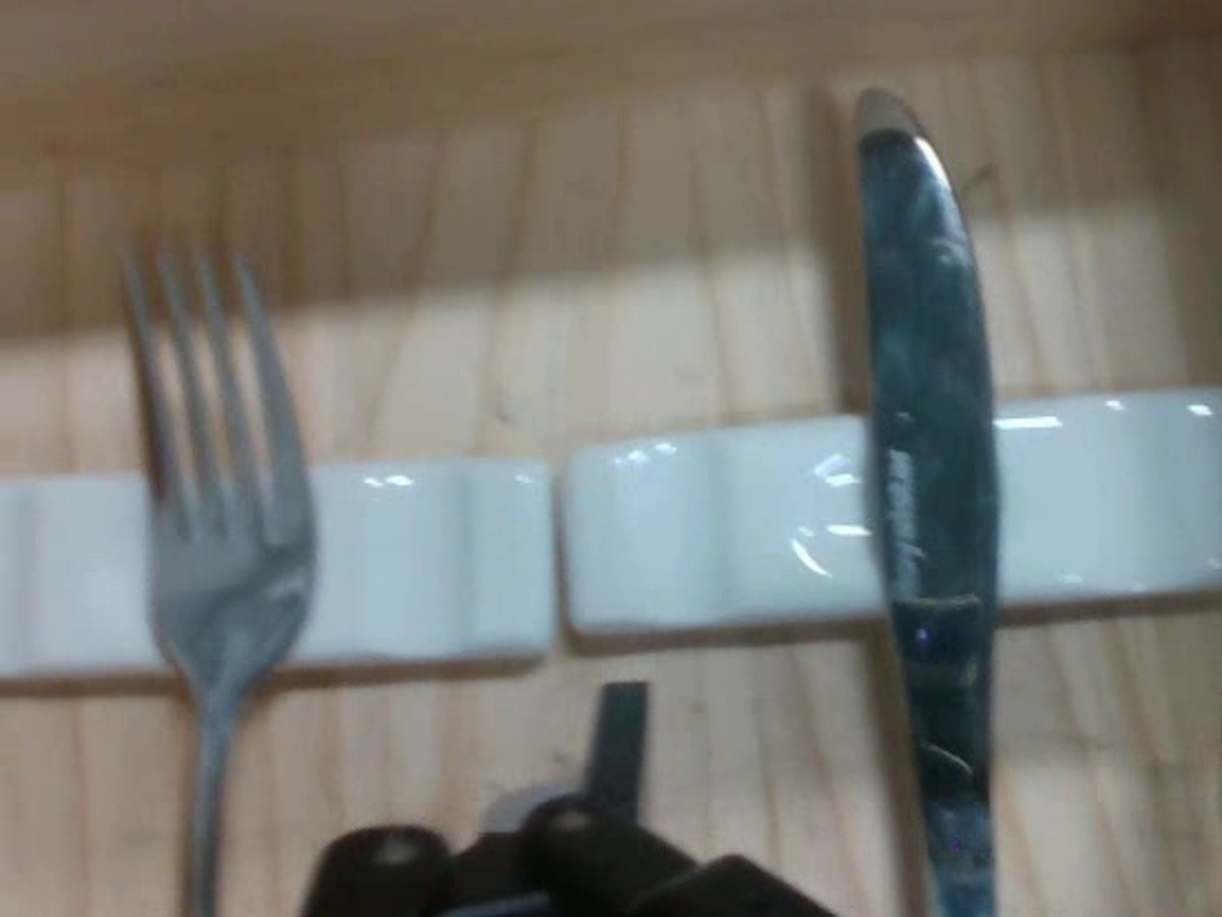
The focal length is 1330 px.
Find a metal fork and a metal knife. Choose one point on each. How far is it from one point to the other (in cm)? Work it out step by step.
Metal fork: at (224, 552), depth ≈ 21.3 cm
Metal knife: at (928, 508), depth ≈ 20.7 cm
Offset across the image ≈ 11.1 cm
Depth offset = 21.3 − 20.7 = 0.6 cm
Total distance = √(offset across the image² + depth offset²) = √(11.1² + 0.6²) = 11.1 cm
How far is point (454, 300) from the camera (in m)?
0.23
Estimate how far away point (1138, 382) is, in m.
0.22
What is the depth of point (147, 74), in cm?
20.5
